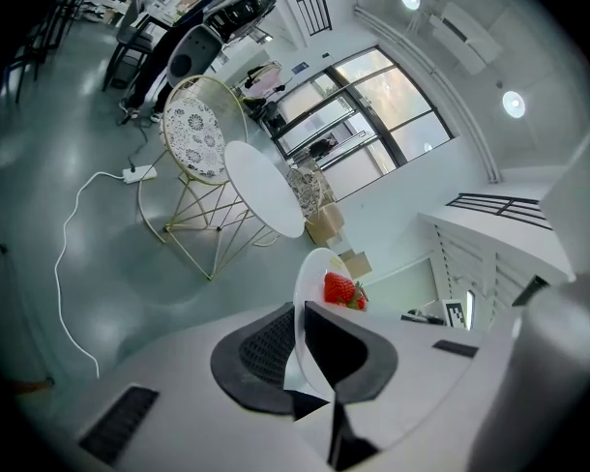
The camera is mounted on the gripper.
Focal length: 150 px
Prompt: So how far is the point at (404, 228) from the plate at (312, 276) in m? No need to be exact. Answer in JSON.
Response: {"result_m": 4.1}

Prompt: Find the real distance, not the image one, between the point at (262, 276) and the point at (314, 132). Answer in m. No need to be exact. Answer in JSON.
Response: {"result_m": 4.0}

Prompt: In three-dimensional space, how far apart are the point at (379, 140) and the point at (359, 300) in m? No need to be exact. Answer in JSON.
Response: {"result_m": 4.4}

